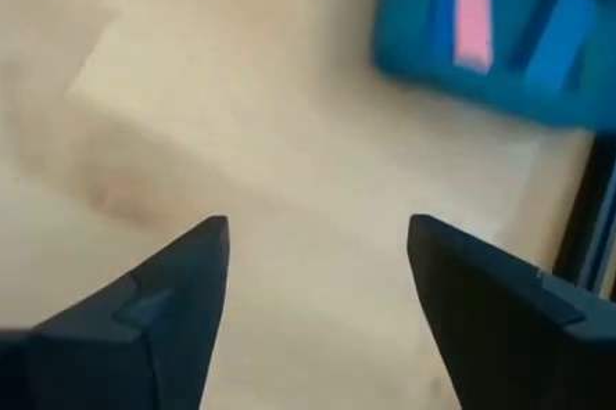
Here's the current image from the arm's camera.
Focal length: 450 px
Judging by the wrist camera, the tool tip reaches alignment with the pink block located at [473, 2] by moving up.
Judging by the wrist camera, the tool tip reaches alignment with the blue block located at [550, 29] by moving up.
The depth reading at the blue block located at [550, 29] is 293 millimetres.
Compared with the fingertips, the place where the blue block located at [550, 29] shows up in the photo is higher.
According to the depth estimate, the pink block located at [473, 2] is 242 millimetres from the camera.
